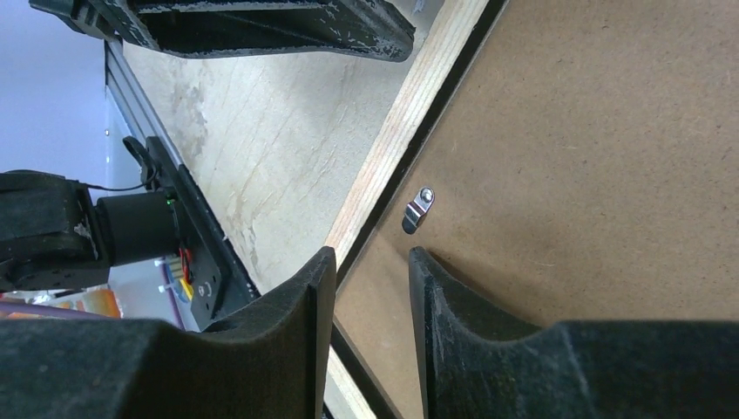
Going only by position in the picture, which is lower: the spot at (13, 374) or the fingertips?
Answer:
the spot at (13, 374)
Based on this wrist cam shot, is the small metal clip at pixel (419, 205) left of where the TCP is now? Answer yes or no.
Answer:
no
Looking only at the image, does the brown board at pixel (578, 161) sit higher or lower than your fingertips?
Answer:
higher
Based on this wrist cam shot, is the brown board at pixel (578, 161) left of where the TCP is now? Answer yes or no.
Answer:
no
